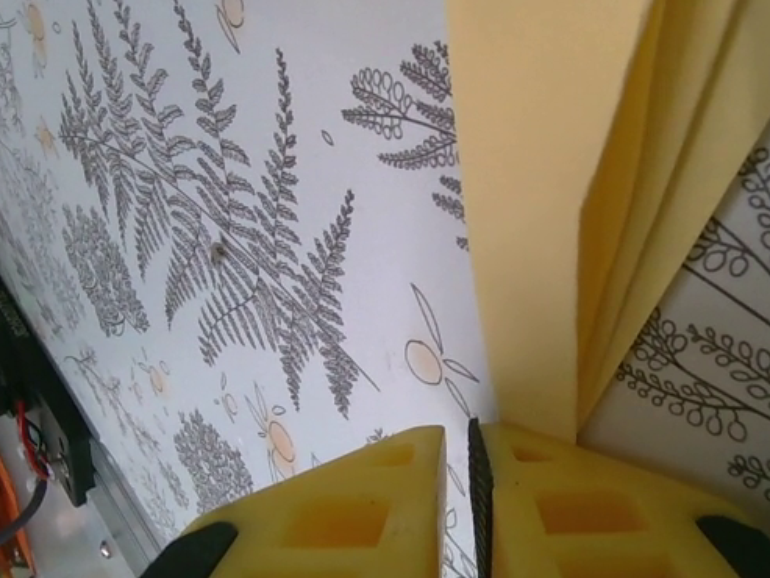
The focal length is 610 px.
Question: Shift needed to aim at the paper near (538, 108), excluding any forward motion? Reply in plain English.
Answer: 0.8 centimetres right and 5.3 centimetres up, then it's aligned.

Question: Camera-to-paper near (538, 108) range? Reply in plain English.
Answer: Maybe 7.1 centimetres.

